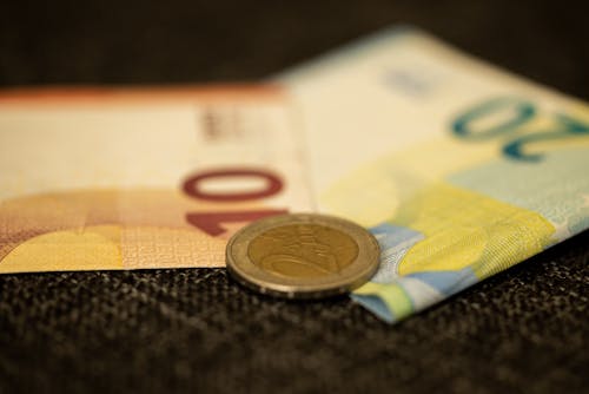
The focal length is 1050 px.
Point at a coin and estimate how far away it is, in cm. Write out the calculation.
Position in the image: (303, 256)
Edges: (226, 256), (378, 255)
Apparent size = sqrt((378 - 226)**2 + (256 - 255)**2) = 152 px
Real size ~ 2.6 cm
Depth = focal length * real size / apparent size = 1050 * 2.6 / 152 = 18.0 cm
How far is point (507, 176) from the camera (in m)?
0.203
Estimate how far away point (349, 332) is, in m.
0.164
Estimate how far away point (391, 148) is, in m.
0.229
